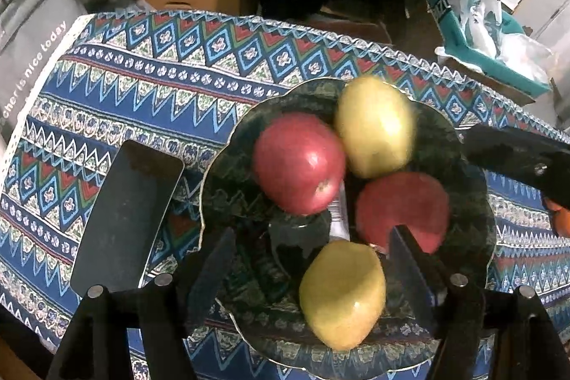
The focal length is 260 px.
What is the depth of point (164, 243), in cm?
18.5
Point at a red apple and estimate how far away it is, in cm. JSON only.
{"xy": [298, 155], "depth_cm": 16.2}
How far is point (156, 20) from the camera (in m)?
0.230
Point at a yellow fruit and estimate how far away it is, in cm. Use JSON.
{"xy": [375, 119], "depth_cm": 18.0}
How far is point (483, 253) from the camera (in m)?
0.175
